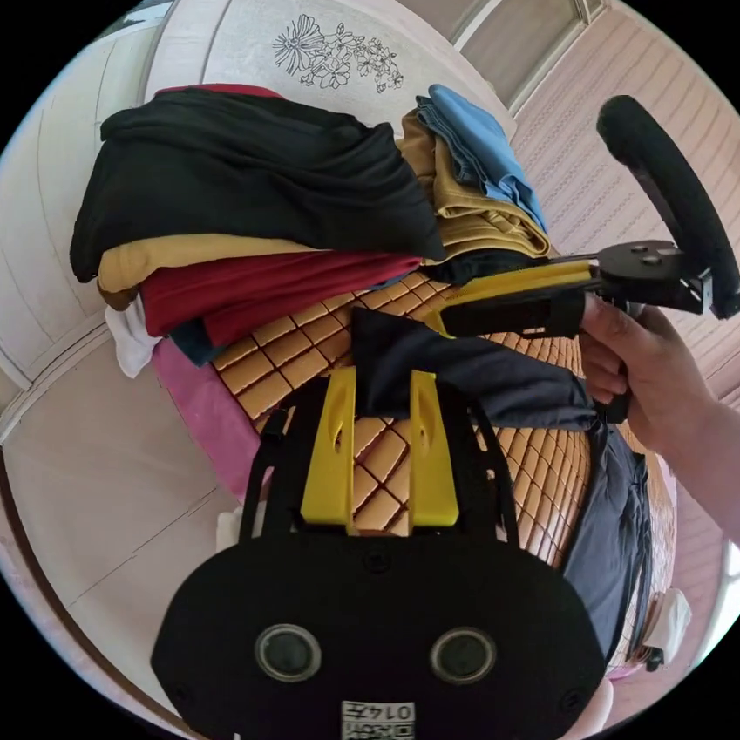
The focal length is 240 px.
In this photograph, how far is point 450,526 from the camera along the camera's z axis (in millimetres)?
59

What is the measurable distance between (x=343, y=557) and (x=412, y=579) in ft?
0.05

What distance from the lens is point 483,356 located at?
1.103 ft

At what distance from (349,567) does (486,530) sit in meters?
0.04

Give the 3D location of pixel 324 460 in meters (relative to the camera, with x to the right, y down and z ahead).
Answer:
(-0.015, 0.029, 0.076)

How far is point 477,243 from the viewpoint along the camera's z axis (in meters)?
0.31

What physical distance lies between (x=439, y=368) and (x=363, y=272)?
0.493 ft

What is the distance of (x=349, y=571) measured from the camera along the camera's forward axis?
0.04m

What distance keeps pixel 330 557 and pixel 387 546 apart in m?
0.01

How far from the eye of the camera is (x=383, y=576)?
0.139 ft

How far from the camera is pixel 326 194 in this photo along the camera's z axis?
0.18 metres

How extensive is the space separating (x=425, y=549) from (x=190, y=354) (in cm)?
23.2

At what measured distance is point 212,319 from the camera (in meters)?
0.19

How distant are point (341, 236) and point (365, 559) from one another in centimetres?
23.1

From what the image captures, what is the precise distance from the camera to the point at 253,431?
20.6 cm

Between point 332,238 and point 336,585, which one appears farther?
point 332,238

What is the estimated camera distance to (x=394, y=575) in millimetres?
42

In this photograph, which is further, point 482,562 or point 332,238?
point 332,238

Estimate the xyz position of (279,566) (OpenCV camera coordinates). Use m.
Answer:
(-0.022, 0.045, 0.044)

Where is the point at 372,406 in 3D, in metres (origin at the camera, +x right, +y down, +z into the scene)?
(0.003, 0.038, 0.253)
